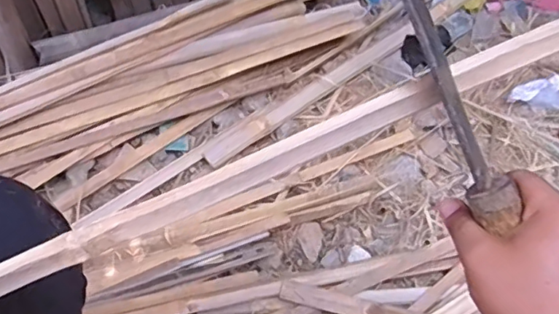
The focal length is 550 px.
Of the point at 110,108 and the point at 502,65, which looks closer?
the point at 502,65

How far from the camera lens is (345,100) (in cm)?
100.8

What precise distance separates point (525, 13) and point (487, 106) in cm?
26.9

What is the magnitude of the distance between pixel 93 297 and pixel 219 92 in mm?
390

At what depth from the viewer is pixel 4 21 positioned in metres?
0.845

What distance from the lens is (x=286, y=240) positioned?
0.859 m

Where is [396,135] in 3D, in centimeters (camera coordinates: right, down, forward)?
(20.1, -3.6, 96.2)

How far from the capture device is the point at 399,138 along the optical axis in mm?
962

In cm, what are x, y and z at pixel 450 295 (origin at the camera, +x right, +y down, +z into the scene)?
(24.6, 20.0, 79.2)

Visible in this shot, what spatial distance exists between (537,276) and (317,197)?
1.825ft

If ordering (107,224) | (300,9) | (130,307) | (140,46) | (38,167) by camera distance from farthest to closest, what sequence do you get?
(300,9)
(140,46)
(38,167)
(130,307)
(107,224)

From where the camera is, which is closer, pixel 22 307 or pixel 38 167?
pixel 22 307

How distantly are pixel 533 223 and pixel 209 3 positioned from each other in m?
0.767

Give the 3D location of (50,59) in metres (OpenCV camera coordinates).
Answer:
(-0.382, -0.162, 0.908)

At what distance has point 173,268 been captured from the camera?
0.794 meters

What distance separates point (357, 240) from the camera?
875 mm

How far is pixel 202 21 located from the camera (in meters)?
0.969

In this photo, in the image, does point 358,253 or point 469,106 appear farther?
point 469,106

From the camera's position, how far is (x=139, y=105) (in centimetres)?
90.8

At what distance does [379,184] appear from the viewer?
3.001ft

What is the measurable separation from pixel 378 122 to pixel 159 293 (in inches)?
20.54

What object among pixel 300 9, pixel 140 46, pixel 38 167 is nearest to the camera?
pixel 38 167

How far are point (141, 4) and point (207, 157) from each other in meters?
0.320
